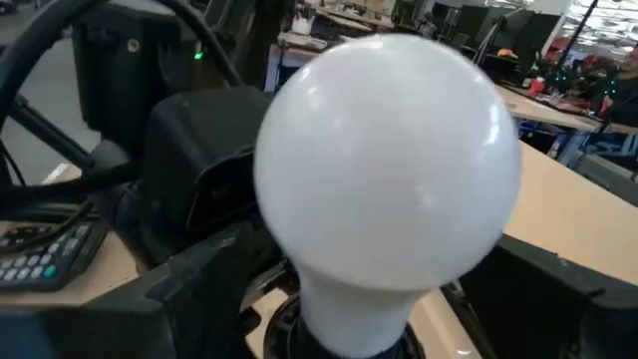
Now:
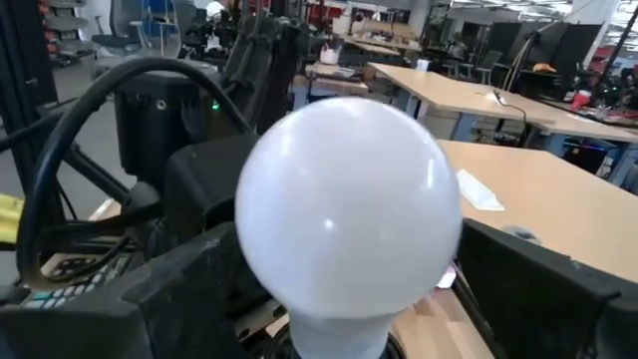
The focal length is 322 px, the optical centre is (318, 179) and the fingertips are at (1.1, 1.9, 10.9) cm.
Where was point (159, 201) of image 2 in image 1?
[129, 162]
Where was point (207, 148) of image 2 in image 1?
[202, 97]
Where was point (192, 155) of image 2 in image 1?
[184, 104]
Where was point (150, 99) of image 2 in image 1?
[119, 37]
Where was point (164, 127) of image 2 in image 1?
[137, 74]
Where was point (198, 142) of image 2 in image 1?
[190, 90]
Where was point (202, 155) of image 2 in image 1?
[196, 105]
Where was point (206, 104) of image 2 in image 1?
[189, 51]
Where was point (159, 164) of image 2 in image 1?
[130, 118]
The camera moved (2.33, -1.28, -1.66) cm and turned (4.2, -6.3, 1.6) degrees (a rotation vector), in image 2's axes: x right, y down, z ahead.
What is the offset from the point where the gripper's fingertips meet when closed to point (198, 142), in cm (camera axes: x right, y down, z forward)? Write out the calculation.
Match in image 1: (190, 90)
Lens distortion: small
Without the rotation = (190, 90) rotated by (-4.2, 6.3, -1.6) degrees = (229, 121)
Disparity in x = 229 - 198 = 31 px
Pixels from centre = 229 - 318 = -89 px
Depth = (focal length * move right - pixels from centre * move ahead) / disparity = (322 * 2.33 - (-89) * (-1.66)) / 31 = (750.26 - 147.74) / 31 = 602.52 / 31 = 19.4 cm
Right of the camera = (x - centre x) * depth / focal length = (198 - 318) * 19.4 / 322 = -7.2 cm
Down from the camera = (y - centre y) * depth / focal length = (142 - 179) * 19.4 / 322 = -2.2 cm
From the fingertips = (right, down, depth) - fingertips = (-7.2, -2.2, 19.4) - (1.1, 1.9, 10.9) = (-8.3, -4.1, 8.5) cm
Is that point where the fingertips would close? no
